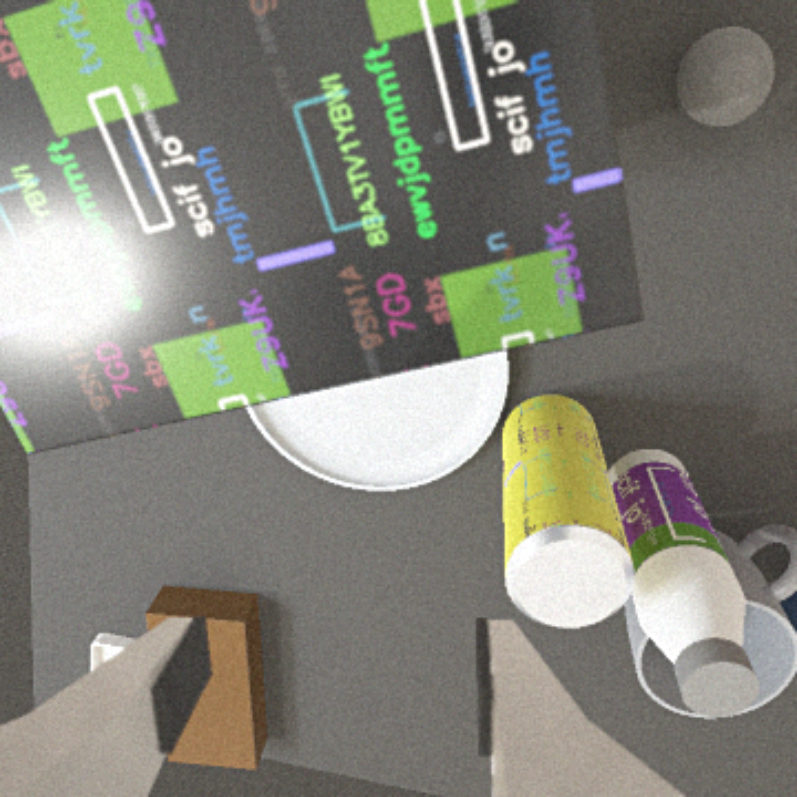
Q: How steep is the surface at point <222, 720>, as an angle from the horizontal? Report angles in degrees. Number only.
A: 0
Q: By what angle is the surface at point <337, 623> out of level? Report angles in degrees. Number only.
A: 0
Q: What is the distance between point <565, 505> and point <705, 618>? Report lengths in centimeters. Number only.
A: 7.6
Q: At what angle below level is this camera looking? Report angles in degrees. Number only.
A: 64
